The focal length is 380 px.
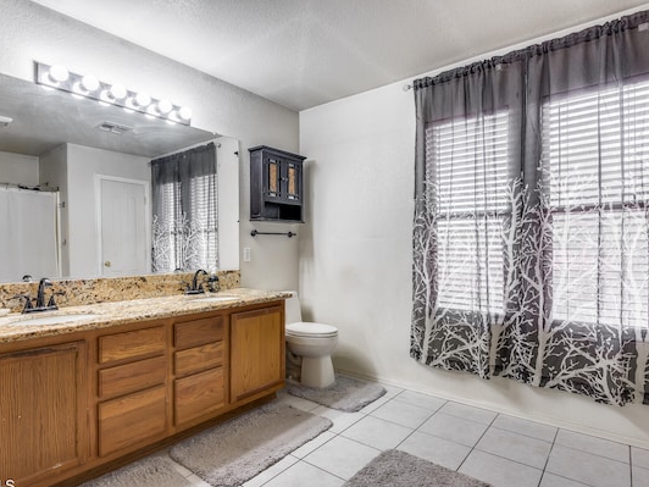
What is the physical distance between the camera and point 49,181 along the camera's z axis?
213 cm

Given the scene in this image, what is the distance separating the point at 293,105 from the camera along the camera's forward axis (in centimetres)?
351

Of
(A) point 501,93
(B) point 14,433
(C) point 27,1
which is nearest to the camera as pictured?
(B) point 14,433

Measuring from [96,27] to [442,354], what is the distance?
10.0ft

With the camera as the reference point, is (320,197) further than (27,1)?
Yes

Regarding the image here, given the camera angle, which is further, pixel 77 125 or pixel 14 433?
pixel 77 125

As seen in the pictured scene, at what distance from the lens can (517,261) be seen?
245 centimetres

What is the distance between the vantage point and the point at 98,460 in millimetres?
1760

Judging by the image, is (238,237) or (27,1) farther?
(238,237)

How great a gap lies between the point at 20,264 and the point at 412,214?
251 centimetres

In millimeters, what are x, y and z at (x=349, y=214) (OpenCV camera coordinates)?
(216, -253, 3322)

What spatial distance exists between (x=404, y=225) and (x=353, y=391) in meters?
1.34

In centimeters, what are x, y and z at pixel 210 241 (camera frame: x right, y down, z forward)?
(-87, -2, 290)

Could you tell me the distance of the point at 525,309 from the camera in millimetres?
2418

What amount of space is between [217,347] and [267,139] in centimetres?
188

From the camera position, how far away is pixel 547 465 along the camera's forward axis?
6.53ft

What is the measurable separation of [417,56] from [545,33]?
773mm

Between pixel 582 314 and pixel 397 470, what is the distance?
1.40 m

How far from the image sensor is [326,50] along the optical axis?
2.56m

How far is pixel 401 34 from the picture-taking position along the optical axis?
2.38 meters

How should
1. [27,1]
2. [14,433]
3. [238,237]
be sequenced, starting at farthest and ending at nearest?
[238,237]
[27,1]
[14,433]

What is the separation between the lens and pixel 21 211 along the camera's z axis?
6.68 feet

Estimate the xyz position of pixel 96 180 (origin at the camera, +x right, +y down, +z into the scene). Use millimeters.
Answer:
(-1407, -392, 2344)
